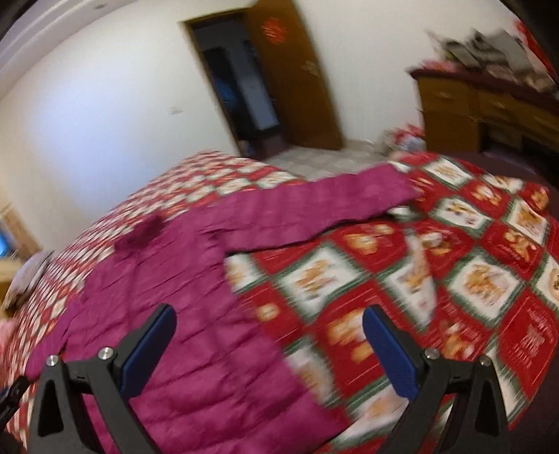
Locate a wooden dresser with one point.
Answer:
(490, 113)

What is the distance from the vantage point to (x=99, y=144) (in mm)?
1622

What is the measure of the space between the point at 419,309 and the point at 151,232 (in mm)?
617

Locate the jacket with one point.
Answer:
(187, 321)

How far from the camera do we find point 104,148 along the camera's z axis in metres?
1.674

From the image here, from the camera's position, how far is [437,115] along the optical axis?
636 mm

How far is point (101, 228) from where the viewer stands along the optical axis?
943mm

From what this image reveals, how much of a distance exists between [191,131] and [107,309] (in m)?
2.224

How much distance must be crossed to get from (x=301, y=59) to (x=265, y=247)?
6.881 ft

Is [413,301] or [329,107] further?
[329,107]

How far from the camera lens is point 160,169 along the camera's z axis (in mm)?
2093

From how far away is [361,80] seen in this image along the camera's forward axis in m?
1.488

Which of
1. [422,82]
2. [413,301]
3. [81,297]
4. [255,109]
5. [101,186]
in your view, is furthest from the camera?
[255,109]

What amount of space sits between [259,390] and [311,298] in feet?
0.421

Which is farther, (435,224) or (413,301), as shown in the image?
(435,224)

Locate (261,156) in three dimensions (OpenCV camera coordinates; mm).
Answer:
(-242, -989, 3038)

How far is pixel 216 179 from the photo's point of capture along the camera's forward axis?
2.614 ft

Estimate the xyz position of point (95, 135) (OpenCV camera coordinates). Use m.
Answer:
(-1.837, -0.978, 1.563)

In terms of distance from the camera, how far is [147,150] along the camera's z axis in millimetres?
1947
